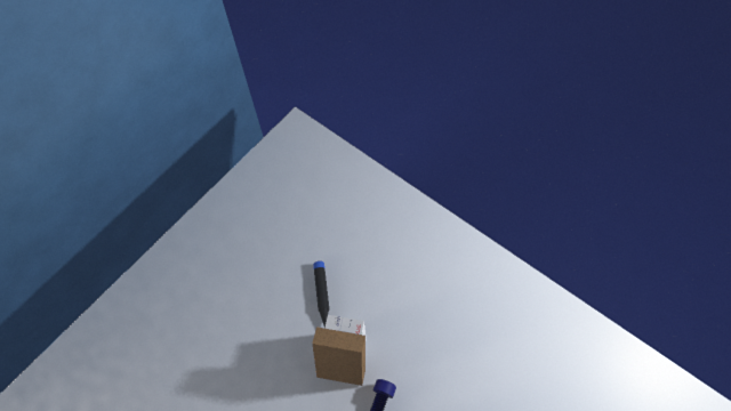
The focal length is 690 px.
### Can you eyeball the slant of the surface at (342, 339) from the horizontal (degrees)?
11°

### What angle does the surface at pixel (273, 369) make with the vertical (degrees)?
90°

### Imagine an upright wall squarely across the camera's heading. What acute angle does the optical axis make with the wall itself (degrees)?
28°

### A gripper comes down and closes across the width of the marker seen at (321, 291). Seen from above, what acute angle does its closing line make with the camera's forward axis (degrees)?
82°

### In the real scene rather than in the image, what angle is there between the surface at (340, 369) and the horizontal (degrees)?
79°

